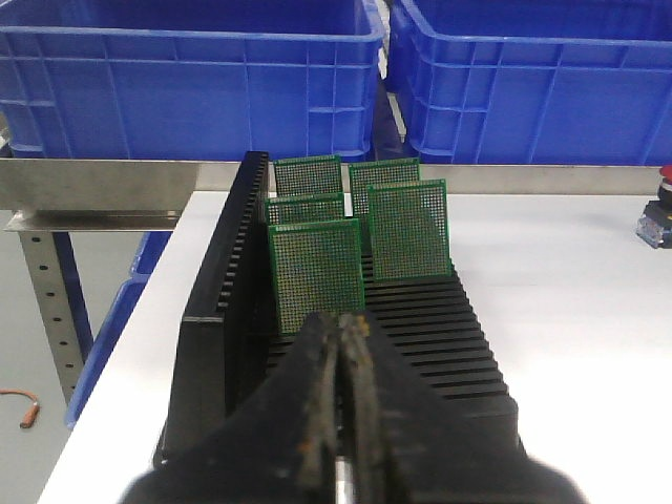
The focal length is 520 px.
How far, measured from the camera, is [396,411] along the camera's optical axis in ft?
0.239

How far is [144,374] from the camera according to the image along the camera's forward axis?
13.47 inches

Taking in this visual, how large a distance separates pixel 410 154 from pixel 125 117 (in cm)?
31.1

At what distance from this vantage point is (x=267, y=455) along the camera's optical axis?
61 millimetres

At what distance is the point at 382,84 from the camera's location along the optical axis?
31.01 inches

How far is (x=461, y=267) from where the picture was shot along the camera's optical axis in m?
0.466

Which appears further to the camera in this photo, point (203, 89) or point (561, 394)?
point (203, 89)

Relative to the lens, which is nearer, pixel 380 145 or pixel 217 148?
pixel 217 148

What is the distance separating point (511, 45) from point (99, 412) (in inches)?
18.70

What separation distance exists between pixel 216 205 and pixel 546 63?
1.216 ft

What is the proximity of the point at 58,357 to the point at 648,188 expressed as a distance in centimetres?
84.7

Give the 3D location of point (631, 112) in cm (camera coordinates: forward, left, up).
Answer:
(56.6, -31.9, 12.8)

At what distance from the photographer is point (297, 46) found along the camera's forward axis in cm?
50.3

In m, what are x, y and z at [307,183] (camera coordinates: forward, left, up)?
(0.444, 0.025, 0.041)

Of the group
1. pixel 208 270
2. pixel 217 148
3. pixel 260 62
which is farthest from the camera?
pixel 217 148

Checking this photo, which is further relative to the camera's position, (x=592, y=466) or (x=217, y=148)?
(x=217, y=148)

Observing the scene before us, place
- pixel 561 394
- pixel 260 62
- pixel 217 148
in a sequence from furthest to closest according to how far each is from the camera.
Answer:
pixel 217 148, pixel 260 62, pixel 561 394

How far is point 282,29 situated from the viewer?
771mm

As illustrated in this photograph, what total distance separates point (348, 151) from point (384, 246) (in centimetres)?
22.3

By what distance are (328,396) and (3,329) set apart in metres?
1.572

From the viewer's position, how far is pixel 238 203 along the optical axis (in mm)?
362

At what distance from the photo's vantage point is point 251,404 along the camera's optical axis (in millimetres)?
76

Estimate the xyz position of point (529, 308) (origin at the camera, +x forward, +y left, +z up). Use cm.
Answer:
(41.7, -15.5, -6.2)
